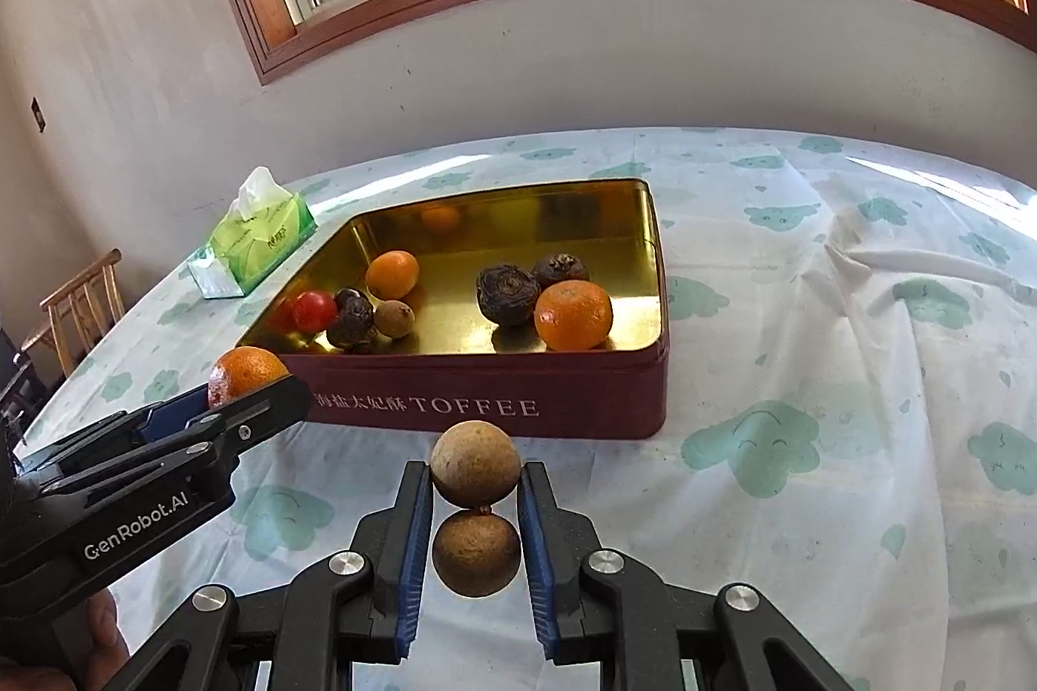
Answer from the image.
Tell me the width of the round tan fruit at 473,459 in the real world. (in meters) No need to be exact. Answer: About 0.02 m
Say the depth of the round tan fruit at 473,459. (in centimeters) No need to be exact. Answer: About 11 cm
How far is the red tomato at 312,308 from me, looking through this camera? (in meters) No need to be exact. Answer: About 0.29 m
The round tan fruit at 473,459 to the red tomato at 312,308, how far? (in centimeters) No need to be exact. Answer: About 22 cm
